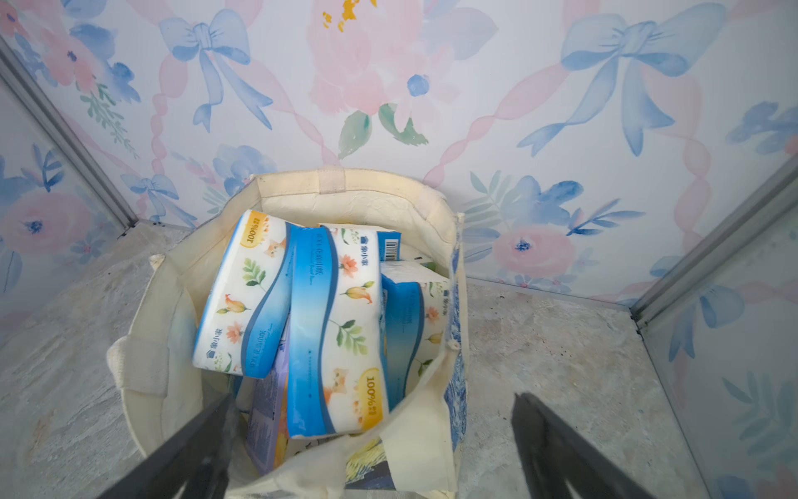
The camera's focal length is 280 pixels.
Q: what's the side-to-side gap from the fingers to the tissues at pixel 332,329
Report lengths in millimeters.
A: 36 mm left or so.
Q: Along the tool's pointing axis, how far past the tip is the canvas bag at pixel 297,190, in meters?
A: Looks like 0.296 m.
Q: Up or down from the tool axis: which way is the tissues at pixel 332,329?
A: Go down.
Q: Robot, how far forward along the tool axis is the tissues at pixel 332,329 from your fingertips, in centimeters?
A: Roughly 9.2 cm.
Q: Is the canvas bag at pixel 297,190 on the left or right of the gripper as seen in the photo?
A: I'm going with left.
